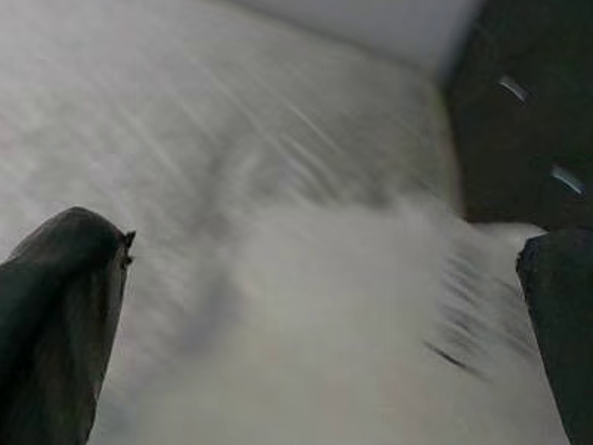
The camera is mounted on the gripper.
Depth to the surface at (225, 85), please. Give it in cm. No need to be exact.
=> 97
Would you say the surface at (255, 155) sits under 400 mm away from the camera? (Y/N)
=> N
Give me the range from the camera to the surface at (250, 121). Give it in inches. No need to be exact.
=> 36
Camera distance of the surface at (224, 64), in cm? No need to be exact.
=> 103
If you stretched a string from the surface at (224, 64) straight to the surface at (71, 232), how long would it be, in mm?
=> 989
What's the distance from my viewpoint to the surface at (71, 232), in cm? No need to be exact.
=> 9
